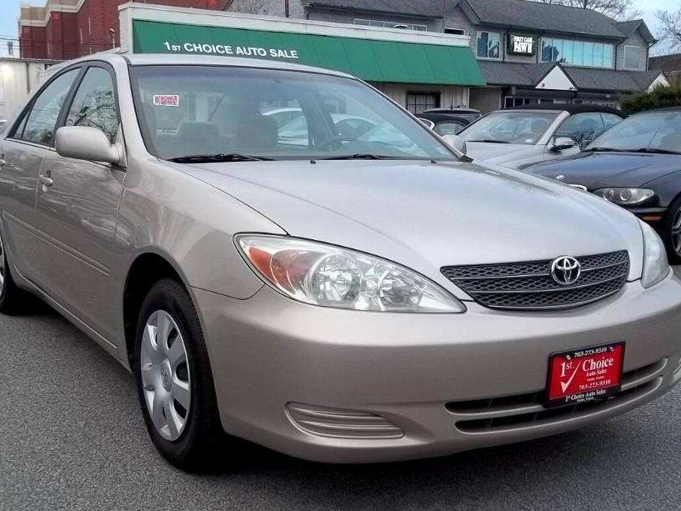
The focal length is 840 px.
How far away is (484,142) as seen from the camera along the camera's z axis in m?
11.0

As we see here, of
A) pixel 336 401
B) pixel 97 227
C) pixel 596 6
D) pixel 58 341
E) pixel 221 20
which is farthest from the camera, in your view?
pixel 596 6

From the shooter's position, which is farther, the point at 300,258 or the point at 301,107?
the point at 301,107

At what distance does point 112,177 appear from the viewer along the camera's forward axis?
3.46m

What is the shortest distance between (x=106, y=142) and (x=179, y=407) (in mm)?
1170

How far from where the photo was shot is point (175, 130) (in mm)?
3577

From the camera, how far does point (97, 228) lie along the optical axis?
11.5ft

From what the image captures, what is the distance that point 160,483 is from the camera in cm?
293

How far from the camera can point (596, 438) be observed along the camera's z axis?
3412mm

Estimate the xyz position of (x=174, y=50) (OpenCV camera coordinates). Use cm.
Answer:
(-558, -689, 2838)

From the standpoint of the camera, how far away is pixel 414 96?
124 feet

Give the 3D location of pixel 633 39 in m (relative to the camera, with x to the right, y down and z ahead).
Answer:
(17.17, -12.63, 49.79)

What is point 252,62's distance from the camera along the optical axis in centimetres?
433

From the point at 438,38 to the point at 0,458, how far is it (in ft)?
118

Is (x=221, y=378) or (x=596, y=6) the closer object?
(x=221, y=378)

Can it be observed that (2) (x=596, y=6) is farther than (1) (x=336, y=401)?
Yes

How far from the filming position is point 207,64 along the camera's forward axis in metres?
4.06

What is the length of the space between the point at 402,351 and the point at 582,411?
0.76 meters

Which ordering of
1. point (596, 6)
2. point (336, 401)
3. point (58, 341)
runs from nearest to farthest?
point (336, 401) → point (58, 341) → point (596, 6)

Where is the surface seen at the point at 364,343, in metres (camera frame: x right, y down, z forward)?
(0.07, 0.25, 2.40)

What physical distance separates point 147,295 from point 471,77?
36.5m

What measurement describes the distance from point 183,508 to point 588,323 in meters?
1.45

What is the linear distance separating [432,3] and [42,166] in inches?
1549
